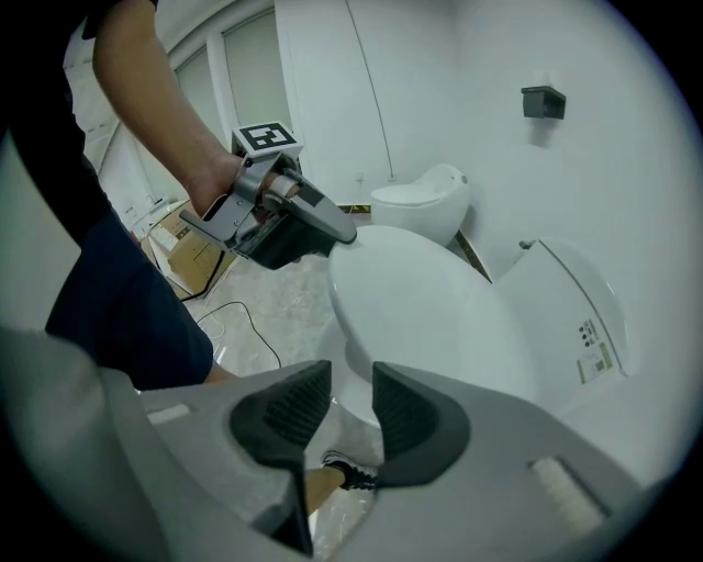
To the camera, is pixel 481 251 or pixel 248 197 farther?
pixel 481 251

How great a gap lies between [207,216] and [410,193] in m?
1.117

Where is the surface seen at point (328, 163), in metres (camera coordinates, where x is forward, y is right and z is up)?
(1.532, -0.257, 1.238)

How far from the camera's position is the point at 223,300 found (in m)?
1.063

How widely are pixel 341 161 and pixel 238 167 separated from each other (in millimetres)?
1772

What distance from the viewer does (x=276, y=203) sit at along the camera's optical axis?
0.551ft

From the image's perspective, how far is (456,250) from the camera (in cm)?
123.5

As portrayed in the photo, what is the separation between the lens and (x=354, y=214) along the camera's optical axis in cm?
183.3

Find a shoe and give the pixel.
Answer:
(348, 475)

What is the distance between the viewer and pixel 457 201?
2.839 feet

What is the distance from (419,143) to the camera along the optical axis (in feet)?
4.074

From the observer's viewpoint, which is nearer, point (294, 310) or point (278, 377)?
point (278, 377)

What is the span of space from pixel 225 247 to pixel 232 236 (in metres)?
0.024

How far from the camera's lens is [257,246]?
0.183m

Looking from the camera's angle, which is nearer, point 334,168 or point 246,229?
point 246,229

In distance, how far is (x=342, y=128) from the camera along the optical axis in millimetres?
1270

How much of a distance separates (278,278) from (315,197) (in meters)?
1.139

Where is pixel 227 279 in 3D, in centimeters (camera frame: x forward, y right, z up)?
(123.0, -107.8, 0.5)
